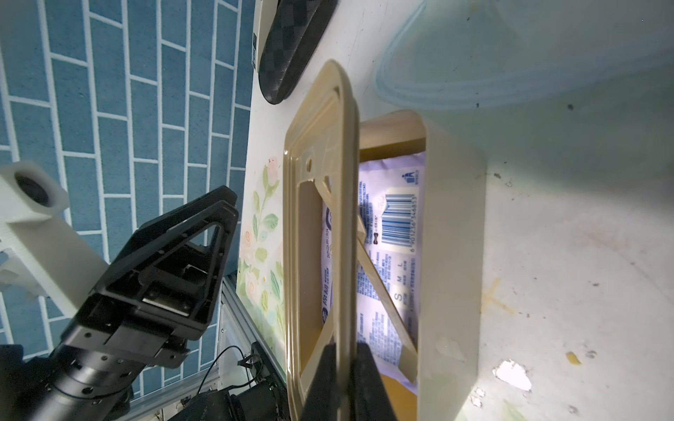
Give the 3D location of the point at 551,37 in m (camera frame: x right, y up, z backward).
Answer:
(0.128, 0.102, -0.143)

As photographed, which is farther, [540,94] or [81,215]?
[81,215]

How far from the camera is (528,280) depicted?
6.13 inches

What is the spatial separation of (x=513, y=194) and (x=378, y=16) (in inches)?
7.88

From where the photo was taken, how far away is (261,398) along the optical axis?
37.9 centimetres

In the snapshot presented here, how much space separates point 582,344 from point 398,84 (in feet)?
0.723

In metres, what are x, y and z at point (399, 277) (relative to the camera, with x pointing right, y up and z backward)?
(0.036, -0.034, -0.143)

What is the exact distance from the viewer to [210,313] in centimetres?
15.1

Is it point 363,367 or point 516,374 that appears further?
point 516,374

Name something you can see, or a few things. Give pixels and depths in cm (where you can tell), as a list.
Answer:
- purple-white tissue pack [397, 218]: 14.2 cm
- tan lid [346, 146]
- tissue box [451, 255]

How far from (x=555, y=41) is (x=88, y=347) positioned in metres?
0.319

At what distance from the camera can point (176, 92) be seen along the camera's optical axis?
424mm

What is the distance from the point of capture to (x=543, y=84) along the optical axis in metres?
0.146

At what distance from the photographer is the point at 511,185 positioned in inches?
6.31

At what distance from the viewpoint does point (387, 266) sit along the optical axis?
0.487ft

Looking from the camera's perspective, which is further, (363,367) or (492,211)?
(492,211)

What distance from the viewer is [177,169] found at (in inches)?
18.31

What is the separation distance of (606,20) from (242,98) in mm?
530
